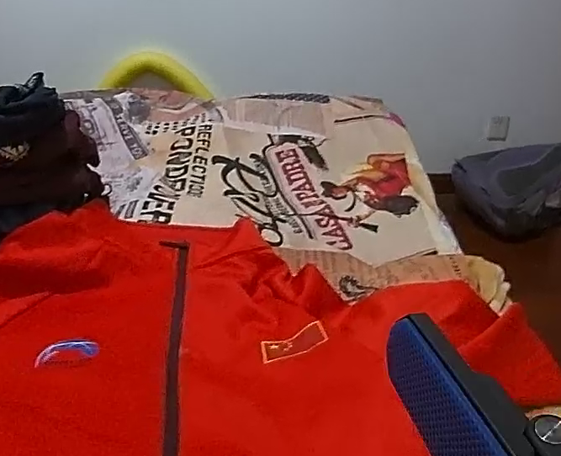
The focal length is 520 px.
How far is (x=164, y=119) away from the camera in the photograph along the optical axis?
898 mm

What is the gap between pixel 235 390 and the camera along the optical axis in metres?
0.39

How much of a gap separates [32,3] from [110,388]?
1495 millimetres

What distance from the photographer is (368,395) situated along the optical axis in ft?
1.21

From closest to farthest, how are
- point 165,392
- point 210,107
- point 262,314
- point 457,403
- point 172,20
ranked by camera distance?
point 457,403, point 165,392, point 262,314, point 210,107, point 172,20

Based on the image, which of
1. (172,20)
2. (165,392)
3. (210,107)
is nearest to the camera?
(165,392)

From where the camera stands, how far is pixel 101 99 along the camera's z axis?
35.77 inches

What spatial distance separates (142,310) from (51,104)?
0.23 m

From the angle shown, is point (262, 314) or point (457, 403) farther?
point (262, 314)

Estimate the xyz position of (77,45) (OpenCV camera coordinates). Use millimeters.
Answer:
(-648, -595, 1507)

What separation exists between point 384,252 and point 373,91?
1071mm

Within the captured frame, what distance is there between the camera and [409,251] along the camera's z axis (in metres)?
0.69

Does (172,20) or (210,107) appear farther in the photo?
(172,20)

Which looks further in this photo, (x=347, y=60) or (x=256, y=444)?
(x=347, y=60)

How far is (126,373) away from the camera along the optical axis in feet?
1.35

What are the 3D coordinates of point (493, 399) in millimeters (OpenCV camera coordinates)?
(42, 32, 89)

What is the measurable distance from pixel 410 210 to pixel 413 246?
8.6 centimetres

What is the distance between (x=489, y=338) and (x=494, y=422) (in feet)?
1.24

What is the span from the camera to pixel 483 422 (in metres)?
0.08

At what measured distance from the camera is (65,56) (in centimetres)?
152.1

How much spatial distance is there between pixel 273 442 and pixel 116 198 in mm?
478

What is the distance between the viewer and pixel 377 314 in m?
0.49

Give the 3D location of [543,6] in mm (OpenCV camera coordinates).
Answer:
(945, -700, 1486)
